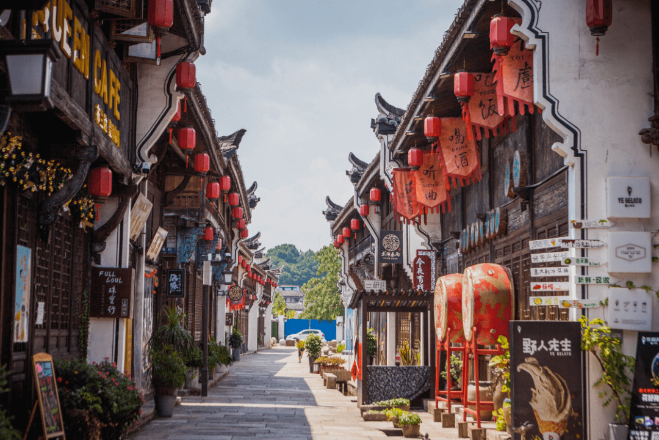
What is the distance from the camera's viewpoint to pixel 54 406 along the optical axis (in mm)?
7887

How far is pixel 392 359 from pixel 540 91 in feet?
55.3

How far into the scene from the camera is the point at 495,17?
9.12 m

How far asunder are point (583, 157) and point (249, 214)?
87.9 ft

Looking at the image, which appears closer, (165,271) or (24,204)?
(24,204)

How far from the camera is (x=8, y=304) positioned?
7645 millimetres

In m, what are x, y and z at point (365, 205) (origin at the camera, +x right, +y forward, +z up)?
(1.30, 25.62, 0.52)

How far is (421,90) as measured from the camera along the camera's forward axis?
44.3 ft

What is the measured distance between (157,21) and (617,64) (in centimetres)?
596

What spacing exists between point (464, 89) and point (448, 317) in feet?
13.8

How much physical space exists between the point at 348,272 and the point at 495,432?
72.2 feet

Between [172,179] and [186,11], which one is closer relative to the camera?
[186,11]

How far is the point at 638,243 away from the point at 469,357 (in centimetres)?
714

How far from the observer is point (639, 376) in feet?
25.1

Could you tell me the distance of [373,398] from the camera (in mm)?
15453

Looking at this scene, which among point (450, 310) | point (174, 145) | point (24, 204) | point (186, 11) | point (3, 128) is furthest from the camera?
point (174, 145)

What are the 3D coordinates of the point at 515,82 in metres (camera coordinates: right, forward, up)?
(2.46, 9.31, 1.82)

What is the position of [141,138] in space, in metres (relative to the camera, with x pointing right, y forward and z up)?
(-3.02, 11.29, 1.31)

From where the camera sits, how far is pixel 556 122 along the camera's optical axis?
28.1ft

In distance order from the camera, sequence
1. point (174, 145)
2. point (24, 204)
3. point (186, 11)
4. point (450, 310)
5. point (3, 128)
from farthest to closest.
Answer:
point (174, 145) > point (450, 310) > point (186, 11) > point (24, 204) > point (3, 128)

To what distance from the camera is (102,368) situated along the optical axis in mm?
9789

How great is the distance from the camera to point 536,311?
10.6 meters

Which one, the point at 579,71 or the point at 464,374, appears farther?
the point at 464,374
